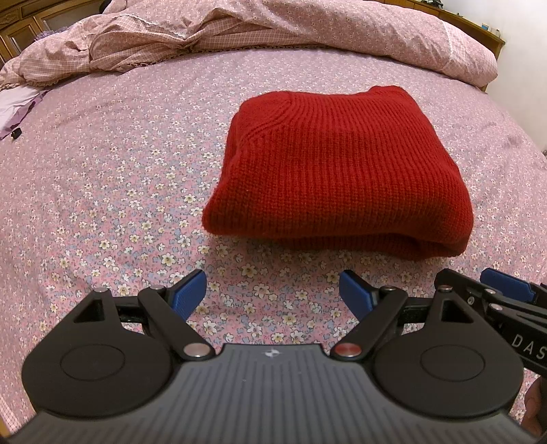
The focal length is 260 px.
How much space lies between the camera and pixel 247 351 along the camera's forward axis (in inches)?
2.27

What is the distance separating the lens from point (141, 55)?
499 millimetres

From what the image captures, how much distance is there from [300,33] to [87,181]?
605 mm

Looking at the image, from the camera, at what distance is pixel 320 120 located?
0.196 meters

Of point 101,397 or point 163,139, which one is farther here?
point 163,139

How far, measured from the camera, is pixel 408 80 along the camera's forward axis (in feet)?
1.680

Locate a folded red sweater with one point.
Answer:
[342, 170]

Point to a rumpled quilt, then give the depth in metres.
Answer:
(239, 30), 0.528 metres

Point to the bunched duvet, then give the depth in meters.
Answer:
(273,30), 0.538 meters

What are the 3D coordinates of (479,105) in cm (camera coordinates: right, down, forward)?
(60.0, -31.9, 50.9)

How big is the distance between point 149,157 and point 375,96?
0.914 feet

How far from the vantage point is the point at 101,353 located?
48 millimetres

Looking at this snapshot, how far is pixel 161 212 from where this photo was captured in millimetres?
235

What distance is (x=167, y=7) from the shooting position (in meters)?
0.491

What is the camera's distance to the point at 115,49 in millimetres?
478

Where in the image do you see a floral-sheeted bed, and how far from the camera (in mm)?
[119,191], 250 mm

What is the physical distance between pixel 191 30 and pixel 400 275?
0.672 meters

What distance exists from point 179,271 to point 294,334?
0.105 meters

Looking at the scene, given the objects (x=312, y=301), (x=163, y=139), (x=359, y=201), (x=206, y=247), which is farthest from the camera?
(x=163, y=139)

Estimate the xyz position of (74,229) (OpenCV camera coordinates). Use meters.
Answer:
(-0.212, 0.015, 0.211)

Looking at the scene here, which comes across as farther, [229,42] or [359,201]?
[229,42]
